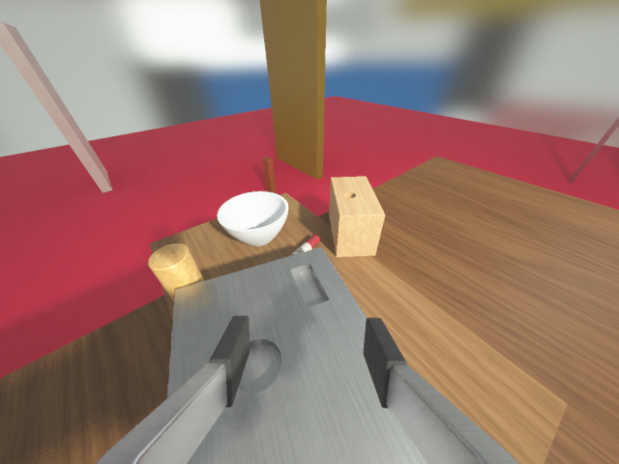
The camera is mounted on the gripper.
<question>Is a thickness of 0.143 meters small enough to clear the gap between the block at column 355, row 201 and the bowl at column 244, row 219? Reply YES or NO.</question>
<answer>NO</answer>
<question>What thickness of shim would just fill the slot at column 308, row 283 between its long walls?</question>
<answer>roughly 0.022 meters</answer>
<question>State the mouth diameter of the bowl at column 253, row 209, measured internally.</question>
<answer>roughly 0.091 meters</answer>
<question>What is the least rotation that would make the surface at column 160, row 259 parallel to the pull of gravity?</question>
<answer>roughly 90 deg</answer>
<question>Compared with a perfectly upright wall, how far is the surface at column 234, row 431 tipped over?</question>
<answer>roughly 90 deg</answer>
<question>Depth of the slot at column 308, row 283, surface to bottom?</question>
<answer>roughly 0.009 meters</answer>
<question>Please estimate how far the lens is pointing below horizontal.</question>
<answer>roughly 40 deg</answer>
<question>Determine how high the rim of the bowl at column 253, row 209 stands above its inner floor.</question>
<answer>roughly 0.049 meters</answer>
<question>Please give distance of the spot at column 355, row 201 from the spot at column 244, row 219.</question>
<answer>roughly 0.176 meters</answer>
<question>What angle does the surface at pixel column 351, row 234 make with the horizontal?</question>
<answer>roughly 90 deg</answer>
